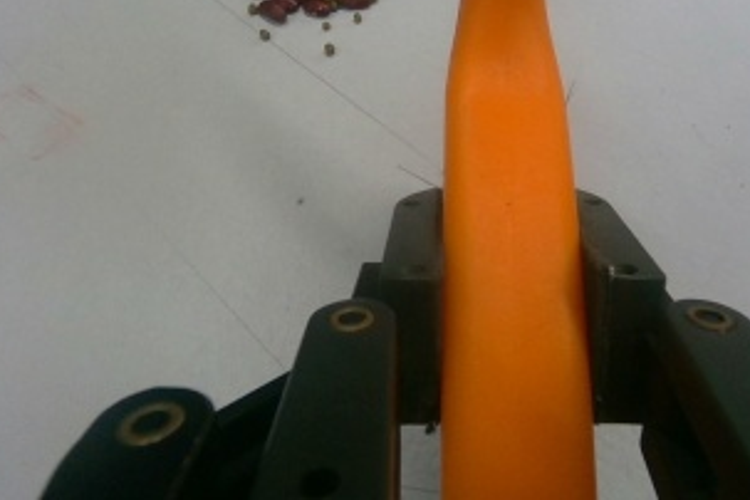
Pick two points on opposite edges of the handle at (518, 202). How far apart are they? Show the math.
Real size ~ 2.2 cm
Edges: (444, 205), (575, 201)
Apparent size = sqrt((575 - 444)**2 + (205 - 201)**2) = 131 px
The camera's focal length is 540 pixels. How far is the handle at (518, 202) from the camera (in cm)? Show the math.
Distance from the camera = focal length * real size / apparent size = 540 * 2.2 / 131 = 9.1 cm
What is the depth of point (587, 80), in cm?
24.0
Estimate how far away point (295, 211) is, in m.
0.207
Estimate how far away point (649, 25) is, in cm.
25.7
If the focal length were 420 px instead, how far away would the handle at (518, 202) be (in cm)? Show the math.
Distance from the camera = focal length * real size / apparent size = 420 * 2.2 / 131 = 7.1 cm
